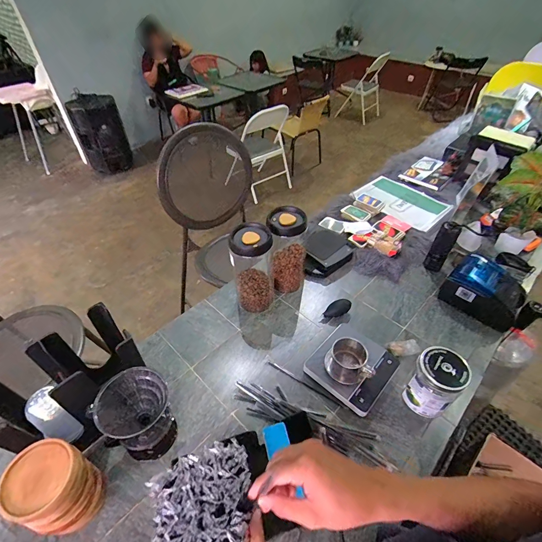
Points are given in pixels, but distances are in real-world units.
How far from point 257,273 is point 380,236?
0.436 m

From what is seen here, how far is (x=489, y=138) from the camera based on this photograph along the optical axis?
1.151 m

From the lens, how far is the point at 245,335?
792mm

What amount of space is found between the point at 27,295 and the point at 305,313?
232.7cm

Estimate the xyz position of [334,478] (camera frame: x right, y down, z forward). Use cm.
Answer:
(7.0, 22.8, 34.4)

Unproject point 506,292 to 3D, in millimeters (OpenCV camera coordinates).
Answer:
(611, 57, 814)

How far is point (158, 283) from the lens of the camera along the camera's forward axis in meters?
2.421

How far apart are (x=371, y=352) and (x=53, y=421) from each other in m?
0.645

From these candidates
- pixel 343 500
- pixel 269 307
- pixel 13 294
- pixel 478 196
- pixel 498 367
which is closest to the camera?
pixel 343 500

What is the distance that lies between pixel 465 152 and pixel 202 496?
4.626 feet

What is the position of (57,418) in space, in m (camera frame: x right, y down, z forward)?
(-0.390, 0.270, 0.571)

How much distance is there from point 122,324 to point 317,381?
1812 mm

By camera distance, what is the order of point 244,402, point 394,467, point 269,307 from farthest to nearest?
point 269,307
point 244,402
point 394,467

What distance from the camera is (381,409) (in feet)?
2.181

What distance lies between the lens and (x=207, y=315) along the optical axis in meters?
0.851

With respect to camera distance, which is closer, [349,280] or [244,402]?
[244,402]

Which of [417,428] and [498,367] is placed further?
[498,367]

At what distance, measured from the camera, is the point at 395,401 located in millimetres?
681

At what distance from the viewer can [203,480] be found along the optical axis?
15.25 inches

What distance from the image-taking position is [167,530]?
0.354 meters

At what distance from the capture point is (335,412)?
653mm

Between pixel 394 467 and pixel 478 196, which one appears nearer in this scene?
pixel 394 467

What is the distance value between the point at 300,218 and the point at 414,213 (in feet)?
1.955
